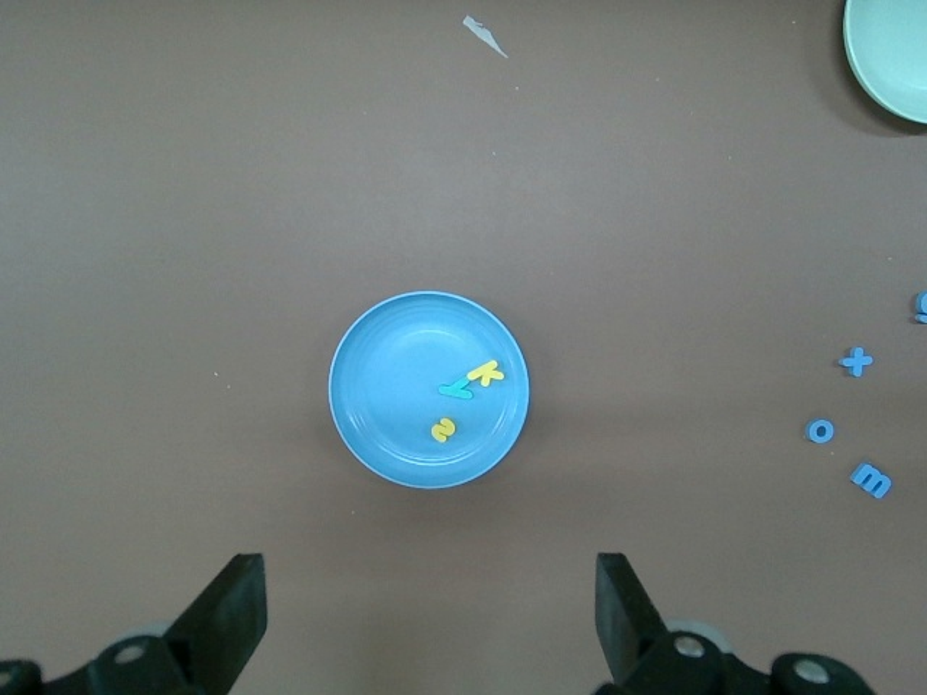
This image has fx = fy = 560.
Query: Depth of the blue plate @ (416, 343) from the viewer, in inches?
Result: 22 inches
Query: Is the blue plate @ (416, 343) positioned to the left or right of the gripper in this frame?
Result: left
